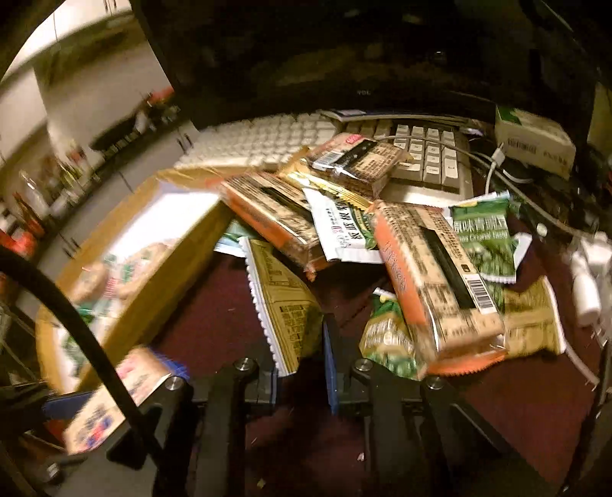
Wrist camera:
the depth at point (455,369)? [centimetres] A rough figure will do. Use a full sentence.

Seen from the camera, point (455,369) lies at a depth of 8 cm.

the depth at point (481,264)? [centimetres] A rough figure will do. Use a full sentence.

Seen from the camera, point (481,264) lies at a depth of 11 cm.

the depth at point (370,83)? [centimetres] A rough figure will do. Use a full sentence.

Seen from the camera, point (370,83) lies at a depth of 21 cm.

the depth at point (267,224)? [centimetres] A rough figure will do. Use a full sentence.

Seen from the camera, point (267,224) lies at a depth of 15 cm.

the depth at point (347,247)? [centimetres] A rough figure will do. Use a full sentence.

Seen from the camera, point (347,247) lies at a depth of 14 cm.

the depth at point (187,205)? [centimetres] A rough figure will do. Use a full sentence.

Seen from the camera, point (187,205) lies at a depth of 29 cm.

